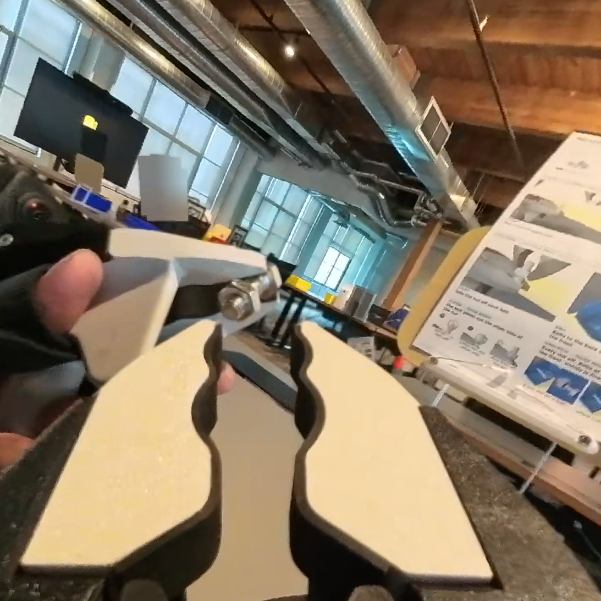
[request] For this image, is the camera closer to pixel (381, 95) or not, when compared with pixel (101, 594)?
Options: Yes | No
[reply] No
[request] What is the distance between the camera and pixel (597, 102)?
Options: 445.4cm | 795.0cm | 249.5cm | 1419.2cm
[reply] 445.4cm
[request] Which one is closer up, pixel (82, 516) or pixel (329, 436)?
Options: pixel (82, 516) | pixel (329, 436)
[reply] pixel (82, 516)
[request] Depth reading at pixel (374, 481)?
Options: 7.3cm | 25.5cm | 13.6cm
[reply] 7.3cm
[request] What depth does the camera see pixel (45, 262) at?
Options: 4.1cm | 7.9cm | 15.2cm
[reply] 15.2cm
